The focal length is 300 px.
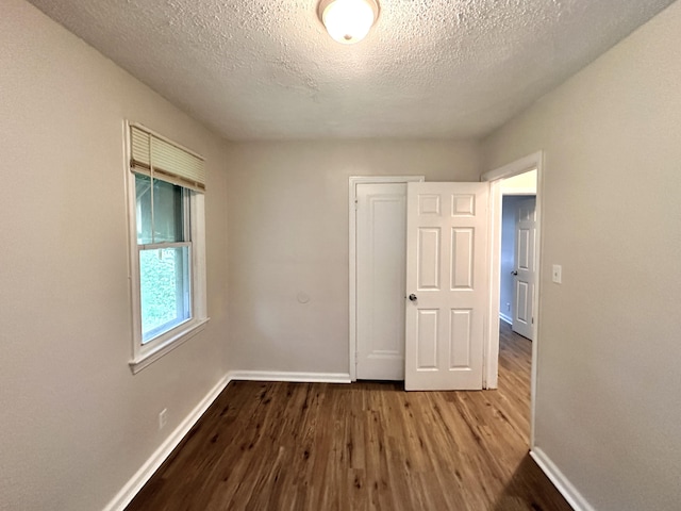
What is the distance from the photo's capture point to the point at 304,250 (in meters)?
2.99

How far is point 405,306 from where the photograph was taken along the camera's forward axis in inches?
112

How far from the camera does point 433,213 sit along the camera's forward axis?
2.74m

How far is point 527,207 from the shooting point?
4414 mm

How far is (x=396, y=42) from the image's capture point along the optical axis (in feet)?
4.52

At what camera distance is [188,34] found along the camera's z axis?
133 cm

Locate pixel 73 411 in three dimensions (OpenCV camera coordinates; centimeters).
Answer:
(-120, 70, 136)

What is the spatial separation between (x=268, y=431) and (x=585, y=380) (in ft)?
6.72

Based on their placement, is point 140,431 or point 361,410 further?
point 361,410

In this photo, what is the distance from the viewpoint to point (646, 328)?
126 centimetres

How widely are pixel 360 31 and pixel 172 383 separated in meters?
2.36

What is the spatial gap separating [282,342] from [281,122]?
2.04m

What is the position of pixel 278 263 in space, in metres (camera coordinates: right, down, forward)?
(-0.62, 0.08, 3.01)

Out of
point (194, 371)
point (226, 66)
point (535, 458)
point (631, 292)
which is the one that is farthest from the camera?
point (194, 371)

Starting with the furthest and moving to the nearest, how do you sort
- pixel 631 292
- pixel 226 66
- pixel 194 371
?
pixel 194 371 → pixel 226 66 → pixel 631 292

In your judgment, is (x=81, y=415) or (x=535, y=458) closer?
(x=81, y=415)

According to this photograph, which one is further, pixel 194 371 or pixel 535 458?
pixel 194 371

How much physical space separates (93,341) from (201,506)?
41.6 inches

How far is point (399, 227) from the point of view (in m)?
2.94

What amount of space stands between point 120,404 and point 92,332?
47cm

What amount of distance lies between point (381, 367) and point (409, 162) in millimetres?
2034

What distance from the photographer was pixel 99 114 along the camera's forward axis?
148cm

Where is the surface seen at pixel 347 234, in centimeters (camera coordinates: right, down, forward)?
(7, -20, 296)
